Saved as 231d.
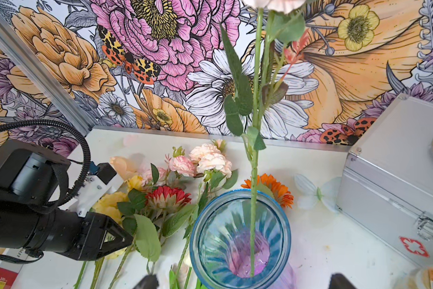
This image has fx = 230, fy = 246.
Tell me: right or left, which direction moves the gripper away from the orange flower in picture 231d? left
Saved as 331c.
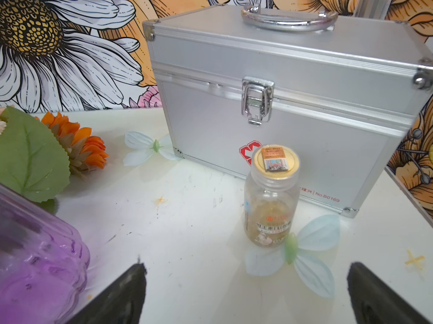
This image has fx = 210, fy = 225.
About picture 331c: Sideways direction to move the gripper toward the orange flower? left
